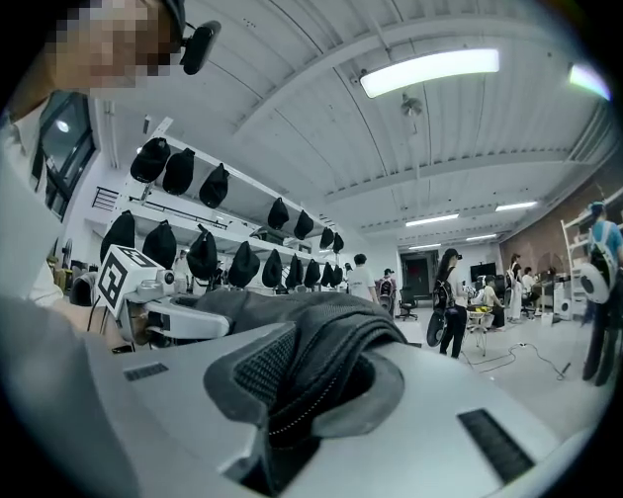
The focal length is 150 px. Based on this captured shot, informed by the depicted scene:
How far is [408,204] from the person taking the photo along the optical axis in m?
2.969

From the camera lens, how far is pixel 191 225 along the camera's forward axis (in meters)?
0.616

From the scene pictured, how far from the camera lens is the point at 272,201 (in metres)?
1.203

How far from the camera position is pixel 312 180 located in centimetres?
246.9

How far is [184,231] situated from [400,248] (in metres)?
5.496

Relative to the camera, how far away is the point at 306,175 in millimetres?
2349

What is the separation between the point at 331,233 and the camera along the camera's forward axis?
164.1cm

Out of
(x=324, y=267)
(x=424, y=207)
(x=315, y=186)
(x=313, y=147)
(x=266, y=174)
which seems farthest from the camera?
(x=424, y=207)

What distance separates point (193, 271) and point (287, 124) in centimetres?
178.7

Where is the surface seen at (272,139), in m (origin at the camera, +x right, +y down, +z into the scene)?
(-0.498, -1.403, 1.637)

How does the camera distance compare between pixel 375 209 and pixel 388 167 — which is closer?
pixel 388 167

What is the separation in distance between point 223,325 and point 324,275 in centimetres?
143.7

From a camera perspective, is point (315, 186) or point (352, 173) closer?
point (352, 173)

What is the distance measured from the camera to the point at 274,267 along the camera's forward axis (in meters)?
0.987

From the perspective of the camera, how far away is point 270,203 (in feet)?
4.044

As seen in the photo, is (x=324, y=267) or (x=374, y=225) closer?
(x=324, y=267)

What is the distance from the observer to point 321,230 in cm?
179.5

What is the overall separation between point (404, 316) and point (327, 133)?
5104mm

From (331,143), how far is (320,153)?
0.225 meters

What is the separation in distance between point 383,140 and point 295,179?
4.907 ft

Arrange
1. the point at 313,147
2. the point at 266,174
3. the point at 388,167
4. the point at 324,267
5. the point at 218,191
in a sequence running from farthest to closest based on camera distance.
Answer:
the point at 266,174
the point at 388,167
the point at 313,147
the point at 324,267
the point at 218,191

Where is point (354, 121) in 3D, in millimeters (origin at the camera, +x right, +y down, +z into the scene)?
(487, -1449, 1355)

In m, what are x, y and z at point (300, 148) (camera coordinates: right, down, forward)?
(-0.152, -1.362, 1.803)
